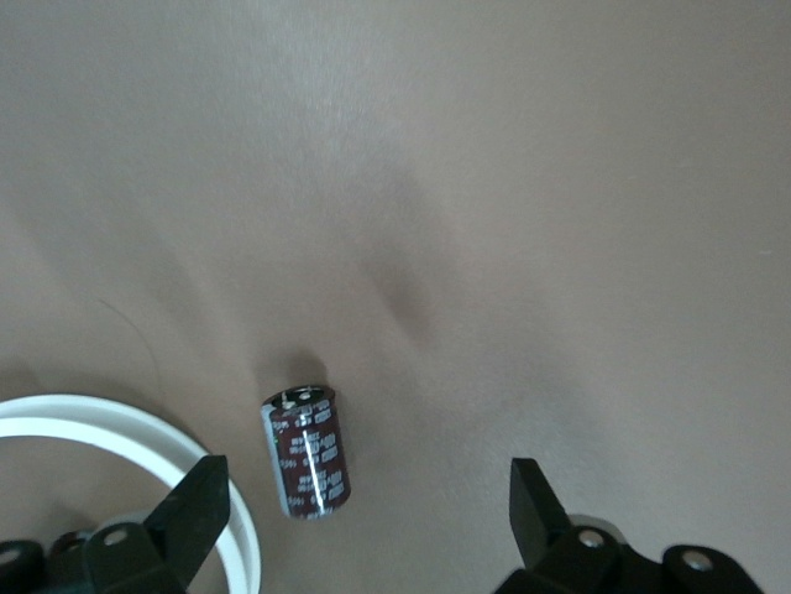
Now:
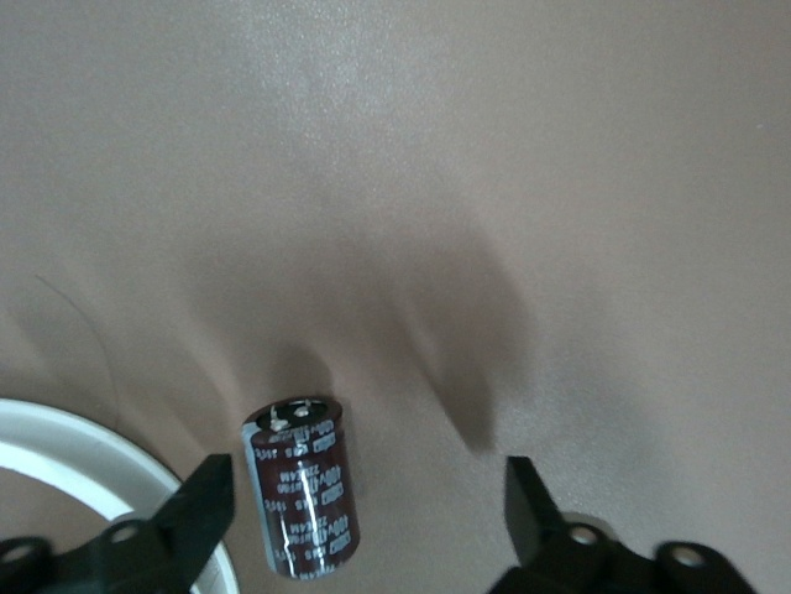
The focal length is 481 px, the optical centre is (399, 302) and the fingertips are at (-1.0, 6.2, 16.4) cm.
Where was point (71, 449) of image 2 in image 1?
[129, 429]
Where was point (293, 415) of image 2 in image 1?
[299, 398]
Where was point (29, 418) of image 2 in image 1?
[95, 408]
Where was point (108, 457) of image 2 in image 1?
[156, 435]
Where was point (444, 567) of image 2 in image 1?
[417, 515]
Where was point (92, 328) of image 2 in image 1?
[142, 338]
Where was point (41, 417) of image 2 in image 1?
[104, 407]
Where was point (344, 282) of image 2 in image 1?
[336, 293]
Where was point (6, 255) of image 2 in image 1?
[77, 285]
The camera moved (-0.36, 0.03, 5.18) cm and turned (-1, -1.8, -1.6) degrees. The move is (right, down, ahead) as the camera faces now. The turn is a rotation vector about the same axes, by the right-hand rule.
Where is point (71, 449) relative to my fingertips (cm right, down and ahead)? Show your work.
In image 1: (129, 429)
Lens distortion: small
With the camera's turn undone = (129, 429) rotated by (1, 1.8, 1.6) degrees = (146, 411)
Parallax in x = 146 - 71 = 75 px
Pixels from centre = 146 - 399 = -253 px
Depth = (focal length * move right - pixels from centre * move ahead) / parallax = (481 * (-0.36) - (-253) * 5.18) / 75 = (-173.16 - (-1310.54)) / 75 = 1137.38 / 75 = 15.2 cm
Right of the camera = (x - centre x) * depth / focal length = (71 - 399) * 15.2 / 481 = -10.4 cm
Down from the camera = (y - centre y) * depth / focal length = (449 - 302) * 15.2 / 481 = 4.6 cm
Offset = (right, down, depth) - fingertips = (-10.4, 4.6, 15.2) - (-1.0, 6.2, 16.4) = (-9.4, -1.6, -1.2) cm
Would closing now pinch that exact spot? no
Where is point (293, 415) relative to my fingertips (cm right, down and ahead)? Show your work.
In image 1: (299, 398)
Lens distortion: small
With the camera's turn undone = (299, 398) rotated by (1, 1.8, 1.6) degrees = (312, 386)
Parallax in y = 386 - 415 = -29 px
Pixels from centre = 386 - 302 = 84 px
Depth = (focal length * move down - pixels from centre * move ahead) / parallax = (481 * 0.03 - 84 * 5.18) / (-29) = (14.43 - 435.12) / (-29) = -420.69 / (-29) = 14.5 cm
Right of the camera = (x - centre x) * depth / focal length = (293 - 399) * 14.5 / 481 = -3.2 cm
Down from the camera = (y - centre y) * depth / focal length = (415 - 302) * 14.5 / 481 = 3.4 cm
Offset = (right, down, depth) - fingertips = (-3.2, 3.4, 14.5) - (-1.0, 6.2, 16.4) = (-2.2, -2.8, -1.9) cm
Would closing now pinch that exact spot? no
